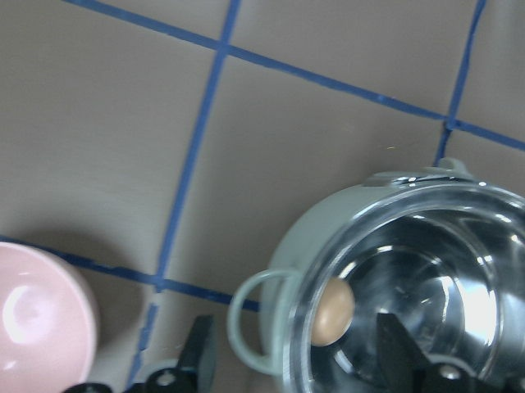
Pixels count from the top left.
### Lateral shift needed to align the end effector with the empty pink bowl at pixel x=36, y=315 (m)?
To line the gripper up with the empty pink bowl at pixel x=36, y=315, it needs to move 0.229 meters to the left.

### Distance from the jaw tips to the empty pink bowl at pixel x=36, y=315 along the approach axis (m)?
The forward offset of the empty pink bowl at pixel x=36, y=315 from the gripper's fingertips along the approach axis is 0.192 meters.

